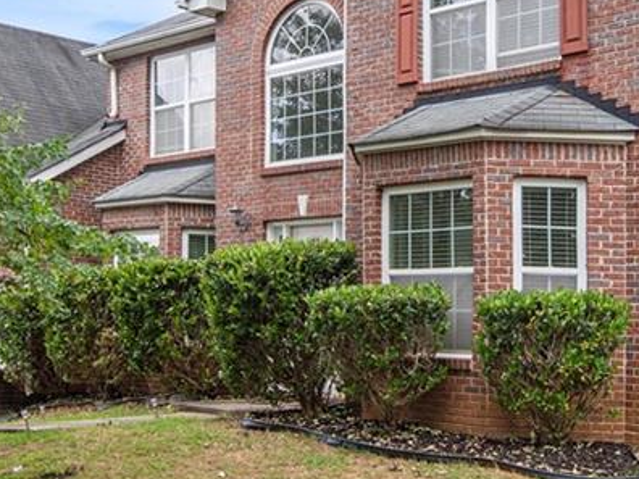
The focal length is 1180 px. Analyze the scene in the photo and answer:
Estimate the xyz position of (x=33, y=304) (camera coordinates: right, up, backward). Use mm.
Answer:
(-3805, -832, -16313)

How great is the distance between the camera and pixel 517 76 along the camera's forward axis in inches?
450

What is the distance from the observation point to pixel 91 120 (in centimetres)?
2223

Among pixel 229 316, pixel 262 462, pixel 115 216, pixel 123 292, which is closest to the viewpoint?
pixel 262 462

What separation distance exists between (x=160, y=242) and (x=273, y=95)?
9.08 ft

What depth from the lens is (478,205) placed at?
10.4 metres

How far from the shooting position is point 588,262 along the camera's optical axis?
408 inches

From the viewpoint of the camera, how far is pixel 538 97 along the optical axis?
10756mm

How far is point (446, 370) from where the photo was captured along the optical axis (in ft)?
35.7

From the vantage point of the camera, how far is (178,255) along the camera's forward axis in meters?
16.7

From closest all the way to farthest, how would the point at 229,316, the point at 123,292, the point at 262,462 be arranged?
the point at 262,462, the point at 229,316, the point at 123,292

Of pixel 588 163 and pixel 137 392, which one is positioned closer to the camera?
pixel 588 163

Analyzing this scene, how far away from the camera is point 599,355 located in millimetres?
9681

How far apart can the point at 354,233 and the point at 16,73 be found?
11451 mm

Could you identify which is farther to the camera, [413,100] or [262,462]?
[413,100]

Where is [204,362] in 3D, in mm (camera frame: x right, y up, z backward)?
(-1350, -1430, -14390)

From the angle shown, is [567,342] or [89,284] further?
[89,284]

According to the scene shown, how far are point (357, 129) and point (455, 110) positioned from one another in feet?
5.98

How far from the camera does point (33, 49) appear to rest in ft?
76.6

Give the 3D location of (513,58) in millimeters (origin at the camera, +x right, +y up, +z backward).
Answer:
(1942, 1801, -11608)

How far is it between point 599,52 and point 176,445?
5.14m

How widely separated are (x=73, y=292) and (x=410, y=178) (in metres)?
6.04

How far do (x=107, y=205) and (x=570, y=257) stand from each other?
8.94 metres
